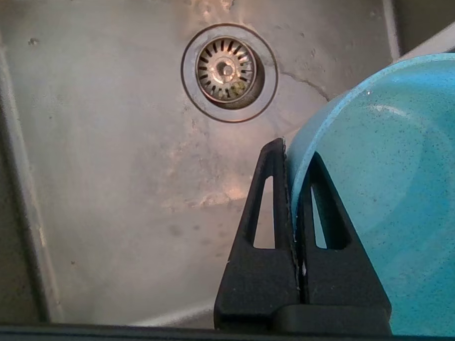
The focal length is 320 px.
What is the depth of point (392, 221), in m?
0.191
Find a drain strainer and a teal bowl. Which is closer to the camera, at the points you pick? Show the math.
Drain strainer: pixel (228, 63), depth: about 39.0 cm
Teal bowl: pixel (441, 142), depth: about 18.0 cm
Comparison: 18.0 < 39.0
Closer: teal bowl
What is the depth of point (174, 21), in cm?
36.6
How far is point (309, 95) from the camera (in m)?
0.428
